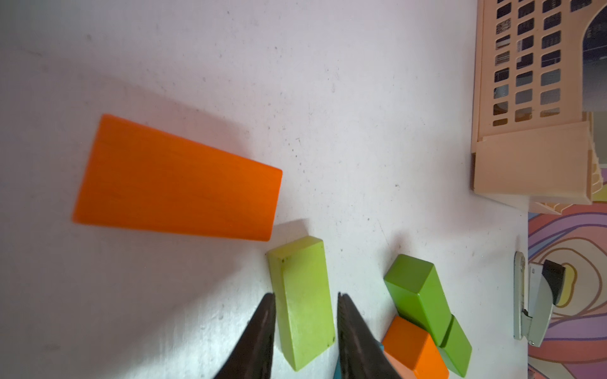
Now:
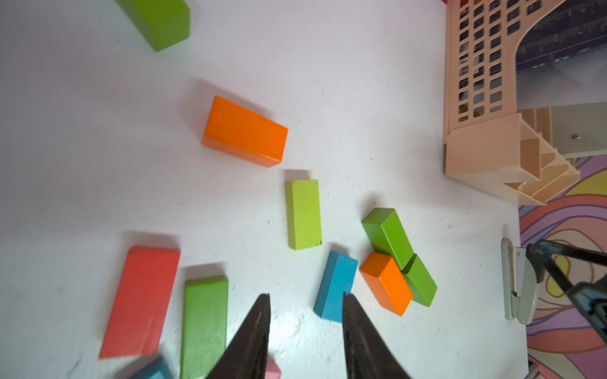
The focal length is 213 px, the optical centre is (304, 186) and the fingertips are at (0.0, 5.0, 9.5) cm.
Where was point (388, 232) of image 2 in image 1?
[425, 301]
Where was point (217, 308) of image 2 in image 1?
out of view
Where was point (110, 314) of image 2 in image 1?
out of view
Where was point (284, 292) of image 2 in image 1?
out of view
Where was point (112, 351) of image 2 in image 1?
out of view
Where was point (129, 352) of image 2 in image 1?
out of view
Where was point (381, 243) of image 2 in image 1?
[413, 311]
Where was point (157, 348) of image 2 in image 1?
out of view
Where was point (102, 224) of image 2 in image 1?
out of view
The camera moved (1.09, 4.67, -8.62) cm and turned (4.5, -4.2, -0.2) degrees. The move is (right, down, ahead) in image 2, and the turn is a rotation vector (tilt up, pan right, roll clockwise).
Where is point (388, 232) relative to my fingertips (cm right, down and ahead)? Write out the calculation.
In image 1: (425, 301)
Lens distortion: small
Corrected for the turn = (425, 301) rotated by (-4.5, 4.2, 0.2) degrees = (453, 330)
Disparity in y = 330 - 232 = 98 px
Pixels from centre = 330 - 186 = 144 px
Depth = (focal length * move down - pixels from centre * move ahead) / disparity = (213 * 4.67 - 144 * (-8.62)) / 98 = (994.71 - (-1241.28)) / 98 = 2235.99 / 98 = 22.8 cm
Right of the camera ~ 9.0 cm
Down from the camera ~ 4.7 cm
Offset = (right, down, depth) - fingertips = (9.0, 4.7, 22.8) - (0.0, 5.0, 9.5) = (9.0, -0.3, 13.3) cm
Between the fingers? no
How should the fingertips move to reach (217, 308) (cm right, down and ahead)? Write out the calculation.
In image 1: out of view, so can't triangulate
Estimated depth ~ 15.9 cm
Right of the camera ~ -6.6 cm
Down from the camera ~ 8.6 cm
Offset = (right, down, depth) - fingertips = (-6.6, 8.6, 15.9) - (0.0, 5.0, 9.5) = (-6.6, 3.6, 6.4) cm
Between the fingers? no
